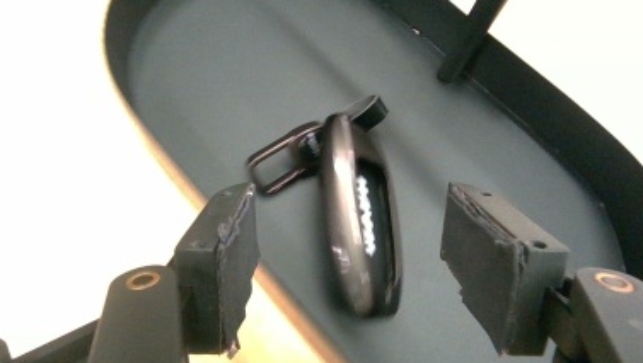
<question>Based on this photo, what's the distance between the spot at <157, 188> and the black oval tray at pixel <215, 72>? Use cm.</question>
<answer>About 7.0 cm.</answer>
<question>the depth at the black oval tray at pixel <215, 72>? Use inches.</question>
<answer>About 7.9 in.</answer>
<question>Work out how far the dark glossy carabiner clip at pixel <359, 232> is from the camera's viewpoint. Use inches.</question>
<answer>About 5.8 in.</answer>
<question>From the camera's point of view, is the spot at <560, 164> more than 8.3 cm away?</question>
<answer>Yes.</answer>
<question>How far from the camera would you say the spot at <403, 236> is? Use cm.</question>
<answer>About 17.6 cm.</answer>
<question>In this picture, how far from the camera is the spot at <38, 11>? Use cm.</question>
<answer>About 20.8 cm.</answer>
